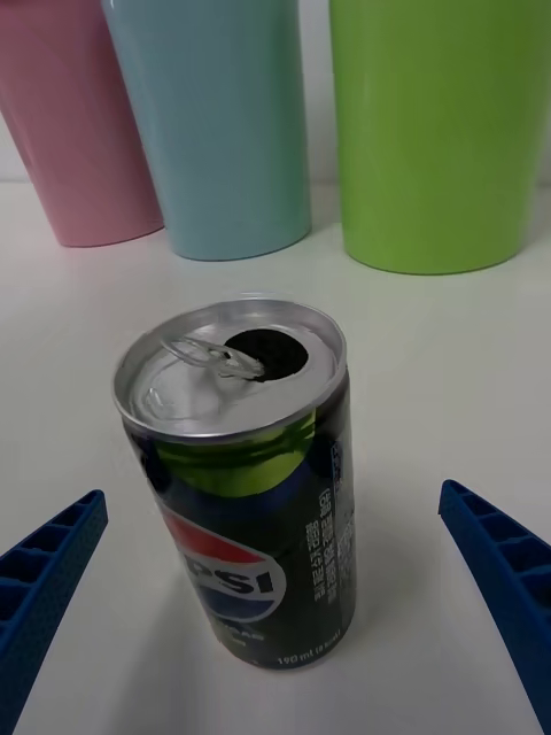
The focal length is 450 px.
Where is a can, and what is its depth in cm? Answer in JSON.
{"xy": [246, 438], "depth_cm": 8.0}
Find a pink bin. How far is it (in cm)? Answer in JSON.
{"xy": [62, 90], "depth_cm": 41.7}
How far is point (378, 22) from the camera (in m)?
0.264
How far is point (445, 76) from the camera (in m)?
0.266
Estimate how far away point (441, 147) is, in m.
0.290
